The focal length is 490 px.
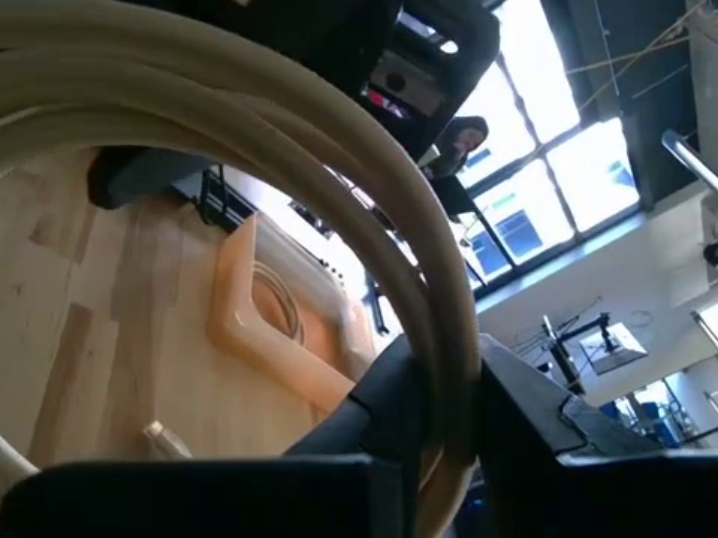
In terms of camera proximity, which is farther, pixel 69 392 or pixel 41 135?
pixel 69 392

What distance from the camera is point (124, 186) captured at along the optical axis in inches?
3.75

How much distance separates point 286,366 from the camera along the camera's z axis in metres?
0.58

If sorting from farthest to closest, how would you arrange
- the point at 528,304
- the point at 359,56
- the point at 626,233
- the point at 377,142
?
the point at 528,304, the point at 626,233, the point at 359,56, the point at 377,142

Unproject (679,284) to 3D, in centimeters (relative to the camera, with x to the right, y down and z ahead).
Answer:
(339.3, 16.6, 479.6)

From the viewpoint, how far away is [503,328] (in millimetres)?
5082

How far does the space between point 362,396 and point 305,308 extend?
0.68 m

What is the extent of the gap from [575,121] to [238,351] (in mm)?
4204

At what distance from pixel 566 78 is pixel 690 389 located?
351.5 centimetres

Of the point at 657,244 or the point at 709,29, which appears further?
the point at 657,244

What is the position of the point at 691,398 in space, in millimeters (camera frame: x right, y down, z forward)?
(3465, 1350, 4704)

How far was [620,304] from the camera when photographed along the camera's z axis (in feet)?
16.12

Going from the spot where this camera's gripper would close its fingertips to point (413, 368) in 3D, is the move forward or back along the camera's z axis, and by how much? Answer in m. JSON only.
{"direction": "back", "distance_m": 0.022}

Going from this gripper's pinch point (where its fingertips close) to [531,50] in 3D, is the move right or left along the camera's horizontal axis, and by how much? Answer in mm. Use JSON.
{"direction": "right", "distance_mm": 1331}

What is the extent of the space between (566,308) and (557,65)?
8.135 ft

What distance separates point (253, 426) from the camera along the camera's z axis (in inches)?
20.56

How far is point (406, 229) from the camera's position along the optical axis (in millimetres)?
86

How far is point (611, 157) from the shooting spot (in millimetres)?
4277

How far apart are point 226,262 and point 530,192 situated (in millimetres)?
4326

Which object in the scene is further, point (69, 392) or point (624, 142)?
point (624, 142)

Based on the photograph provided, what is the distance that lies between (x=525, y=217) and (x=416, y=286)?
15.903ft

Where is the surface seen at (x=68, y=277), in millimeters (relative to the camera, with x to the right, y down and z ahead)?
(-242, 7, 428)

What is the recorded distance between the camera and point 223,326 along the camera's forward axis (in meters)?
0.53

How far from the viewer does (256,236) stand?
64.7 centimetres

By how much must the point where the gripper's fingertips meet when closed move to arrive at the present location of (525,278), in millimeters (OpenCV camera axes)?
(1725, 82, 4807)

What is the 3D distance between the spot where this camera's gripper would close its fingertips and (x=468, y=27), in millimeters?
89

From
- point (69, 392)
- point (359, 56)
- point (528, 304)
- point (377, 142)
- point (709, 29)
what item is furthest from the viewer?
point (528, 304)
